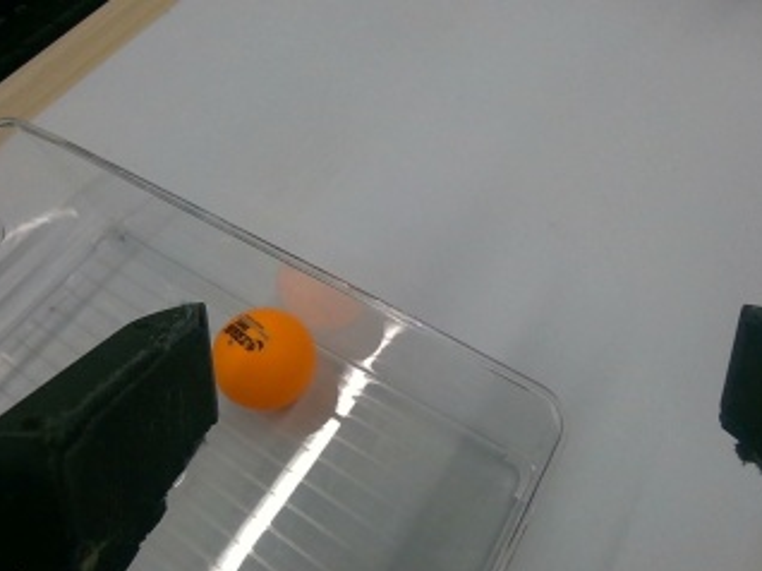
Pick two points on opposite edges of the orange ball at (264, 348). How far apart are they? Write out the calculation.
Physical size ≈ 3.9 cm
Endpoints: (264, 308), (264, 409)
Size in pixels = 409 - 308 = 101 px
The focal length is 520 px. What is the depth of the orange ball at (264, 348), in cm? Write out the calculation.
Distance = focal length × physical size / size in pixels = 520 × 3.9 / 101 = 20.1 cm
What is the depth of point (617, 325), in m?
0.230
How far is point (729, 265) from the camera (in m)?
0.239
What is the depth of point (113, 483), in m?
0.062
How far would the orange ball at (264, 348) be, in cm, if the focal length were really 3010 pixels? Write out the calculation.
Distance = focal length × physical size / size in pixels = 3010 × 3.9 / 101 = 116.2 cm
